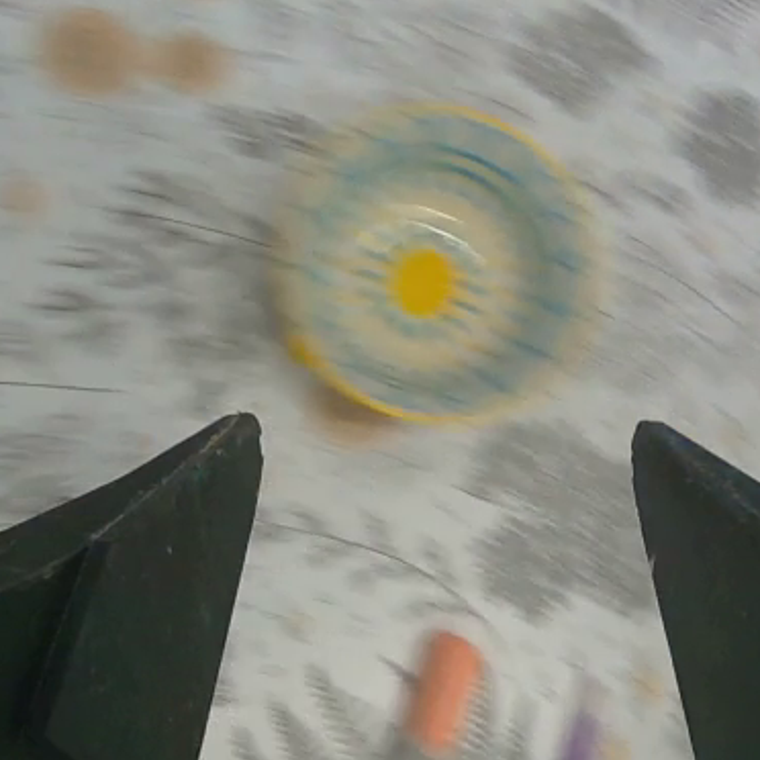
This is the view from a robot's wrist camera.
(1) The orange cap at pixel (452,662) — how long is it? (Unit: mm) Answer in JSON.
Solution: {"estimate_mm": 47}
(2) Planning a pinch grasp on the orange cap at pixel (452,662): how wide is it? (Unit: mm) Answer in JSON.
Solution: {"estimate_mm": 22}
